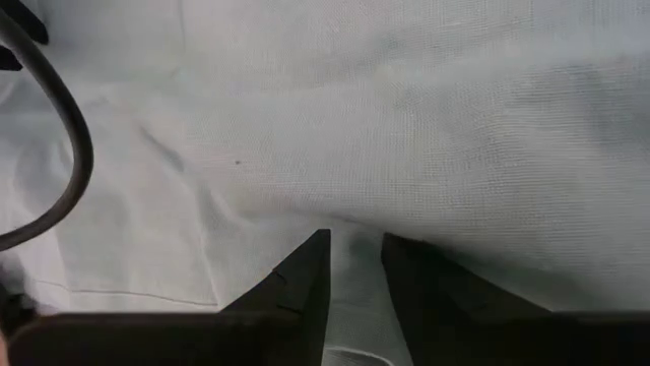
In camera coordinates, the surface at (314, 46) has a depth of 98 mm.
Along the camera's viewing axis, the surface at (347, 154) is 96 mm out.
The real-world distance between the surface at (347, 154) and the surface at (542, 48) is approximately 54 mm.
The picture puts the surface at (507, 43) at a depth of 78 mm.
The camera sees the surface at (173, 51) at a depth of 124 mm.
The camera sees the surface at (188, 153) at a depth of 124 mm.
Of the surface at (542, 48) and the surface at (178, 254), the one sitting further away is the surface at (178, 254).
